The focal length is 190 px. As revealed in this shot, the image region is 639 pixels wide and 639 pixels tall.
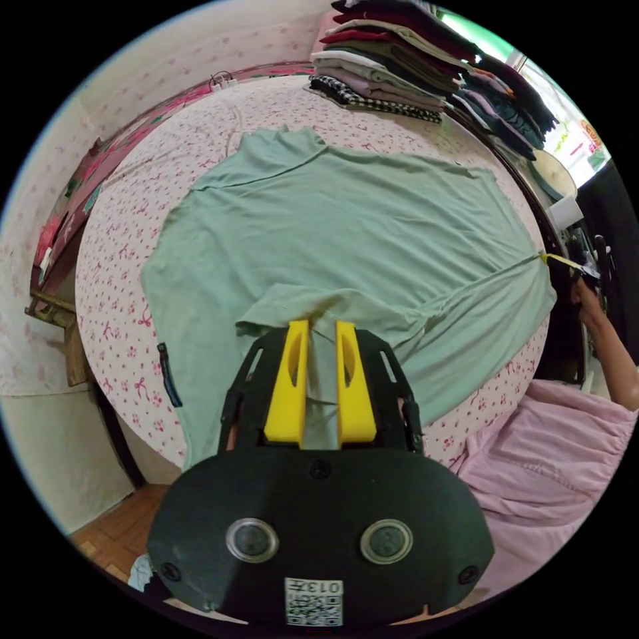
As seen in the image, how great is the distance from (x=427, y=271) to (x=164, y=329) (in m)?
0.27

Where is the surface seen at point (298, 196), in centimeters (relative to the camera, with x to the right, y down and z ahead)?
(-2.5, -13.6, 17.3)

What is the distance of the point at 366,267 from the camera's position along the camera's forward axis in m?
0.17

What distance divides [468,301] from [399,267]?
9.3cm

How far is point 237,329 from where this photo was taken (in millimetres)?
150

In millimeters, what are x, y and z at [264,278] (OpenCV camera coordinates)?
(-51, -40, 158)

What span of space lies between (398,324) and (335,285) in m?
0.07

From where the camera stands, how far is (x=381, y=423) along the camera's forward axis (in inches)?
2.51

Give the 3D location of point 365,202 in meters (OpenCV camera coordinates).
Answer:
(0.048, -0.133, 0.178)

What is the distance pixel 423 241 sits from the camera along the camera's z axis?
176 mm

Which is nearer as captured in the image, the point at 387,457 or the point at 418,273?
the point at 387,457

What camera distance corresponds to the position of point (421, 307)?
16.5 cm

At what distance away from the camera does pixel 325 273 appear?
0.16 meters

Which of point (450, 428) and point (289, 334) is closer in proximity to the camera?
point (289, 334)

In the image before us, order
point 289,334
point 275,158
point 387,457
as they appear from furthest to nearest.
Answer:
point 275,158
point 289,334
point 387,457

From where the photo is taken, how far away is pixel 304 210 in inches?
6.72

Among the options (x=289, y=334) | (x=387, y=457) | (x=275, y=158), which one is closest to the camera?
(x=387, y=457)

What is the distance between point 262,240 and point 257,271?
0.03 meters

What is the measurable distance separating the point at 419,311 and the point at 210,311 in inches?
7.53

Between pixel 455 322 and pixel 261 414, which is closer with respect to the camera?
pixel 261 414

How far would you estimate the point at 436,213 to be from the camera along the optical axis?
0.609 ft

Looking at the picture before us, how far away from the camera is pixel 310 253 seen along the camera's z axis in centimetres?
16.4

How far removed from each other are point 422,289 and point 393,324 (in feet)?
0.17
